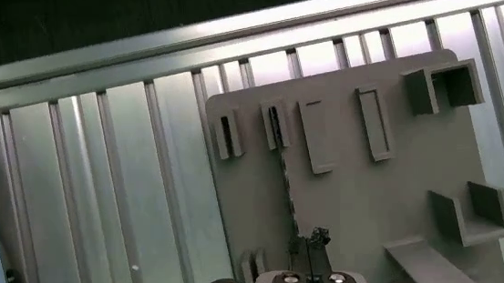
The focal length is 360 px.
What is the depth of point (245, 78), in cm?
29.9
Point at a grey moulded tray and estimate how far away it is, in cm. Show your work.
Pixel: (367, 148)
Edge pixels: (224, 225), (482, 173)
Size in pixels = sqrt((482 - 224)^2 + (225 - 173)^2) = 263 px
True size: about 21.0 cm
Depth = focal length * true size / size in pixels = 360 * 21.0 / 263 = 28.7 cm
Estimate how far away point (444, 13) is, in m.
0.30
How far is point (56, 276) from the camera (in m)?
0.28
